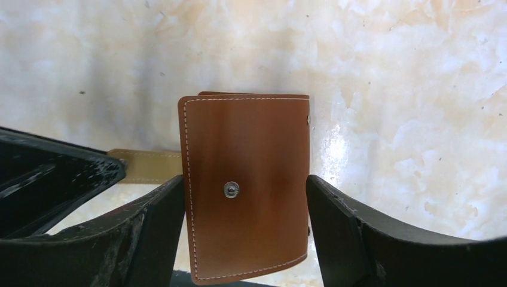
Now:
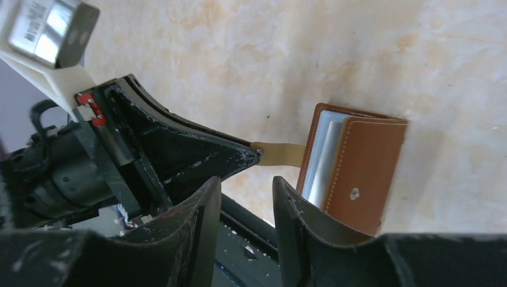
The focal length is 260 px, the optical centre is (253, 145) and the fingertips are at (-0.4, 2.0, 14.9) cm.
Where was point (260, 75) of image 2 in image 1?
[53, 27]
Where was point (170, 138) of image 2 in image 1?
out of view
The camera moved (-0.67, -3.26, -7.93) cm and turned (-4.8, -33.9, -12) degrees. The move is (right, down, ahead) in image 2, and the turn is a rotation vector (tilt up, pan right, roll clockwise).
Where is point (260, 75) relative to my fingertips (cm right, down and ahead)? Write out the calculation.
Match in image 1: (53, 27)
Lens distortion: small
Corrected for the turn = (53, 27) rotated by (4.8, 33.9, 12) degrees = (257, 7)
Shift in y = 7 - 75 = -68 px
Pixels from centre = 7 - 145 = -138 px
Depth = (focal length · move down - pixels from centre · move ahead) / shift = (260 · (-3.26) - (-138) · (-7.93)) / (-68) = (-847.6 - 1094.34) / (-68) = -1941.94 / (-68) = 28.6 cm
Right of the camera = (x - centre x) · depth / focal length = (260 - 253) · 28.6 / 260 = 0.8 cm
Down from the camera = (y - centre y) · depth / focal length = (75 - 145) · 28.6 / 260 = -7.7 cm
From the fingertips = (right, down, depth) - fingertips = (0.8, -7.7, 28.6) - (-0.4, 2.0, 14.9) = (1.2, -9.7, 13.7) cm
Between the fingers? no
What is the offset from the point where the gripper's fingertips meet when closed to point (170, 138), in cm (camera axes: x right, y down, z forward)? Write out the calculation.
Match in image 1: out of view, so can't triangulate
Depth ≈ 18.8 cm
Right of the camera = (x - centre x) · depth / focal length = (170 - 253) · 18.8 / 260 = -6.0 cm
Down from the camera = (y - centre y) · depth / focal length = (138 - 145) · 18.8 / 260 = -0.5 cm
From the fingertips = (right, down, depth) - fingertips = (-6.0, -0.5, 18.8) - (-0.4, 2.0, 14.9) = (-5.6, -2.5, 3.9) cm
Between the fingers? no
